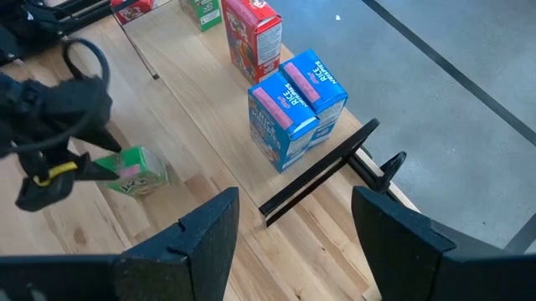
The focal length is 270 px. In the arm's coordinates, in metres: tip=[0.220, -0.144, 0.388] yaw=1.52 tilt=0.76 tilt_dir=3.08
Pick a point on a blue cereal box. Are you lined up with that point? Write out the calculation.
Blue cereal box: pixel (283, 121)
Going straight down, the gripper lands at: (276, 250)
Error right in the image ≈ 0.001 m
Error up in the image ≈ 0.104 m
Image right, in the arm's axes = (cos(yaw), sin(yaw)) = (cos(1.52), sin(1.52)) = (0.051, 0.999)
Image up, in the arm's axes = (-sin(yaw), cos(yaw)) = (-0.999, 0.051)
Move = error right × image right + error up × image up = 0.001 × (0.051, 0.999) + 0.104 × (-0.999, 0.051) = (-0.104, 0.006) m
New position = tip + move = (0.220, -0.144) + (-0.104, 0.006) = (0.116, -0.138) m
Distance to move = √((-0.104)² + 0.006²) = 0.104 m
Lined up (within 0.02 m)? 0.104 ≥ 0.02, so no
